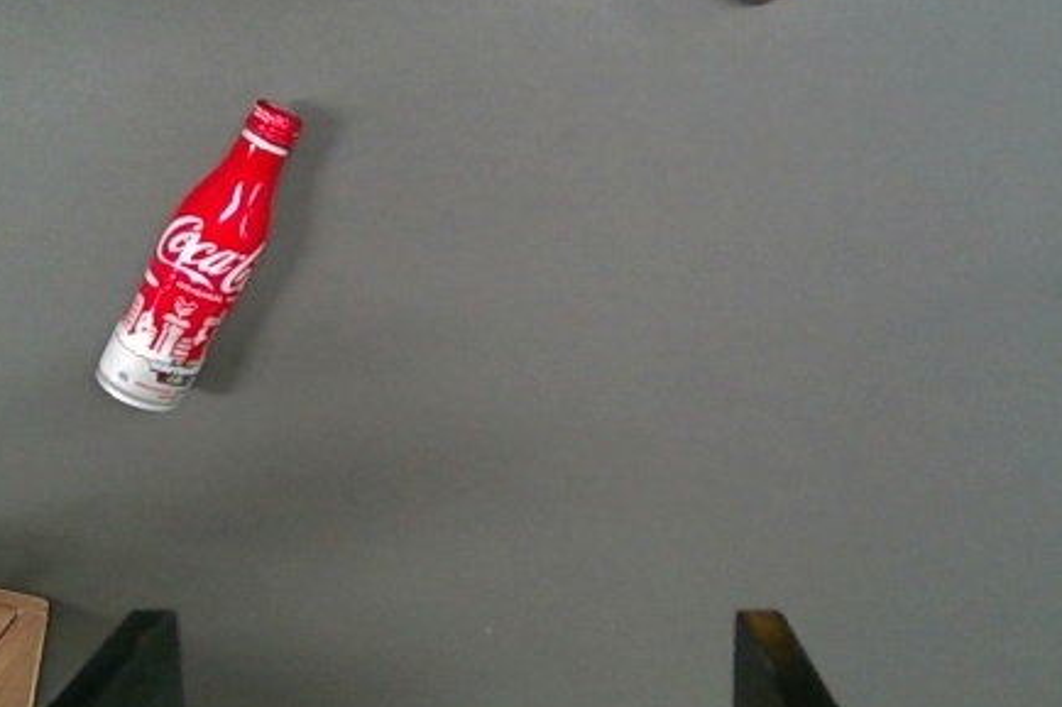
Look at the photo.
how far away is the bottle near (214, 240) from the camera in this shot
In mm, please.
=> From the lens, the bottle near (214, 240) is about 516mm away.
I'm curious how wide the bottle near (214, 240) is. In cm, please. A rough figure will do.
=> The physical width of the bottle near (214, 240) comes out to 5cm.
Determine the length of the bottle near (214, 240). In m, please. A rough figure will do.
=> The true length of the bottle near (214, 240), not its pixel size, is 0.19m.
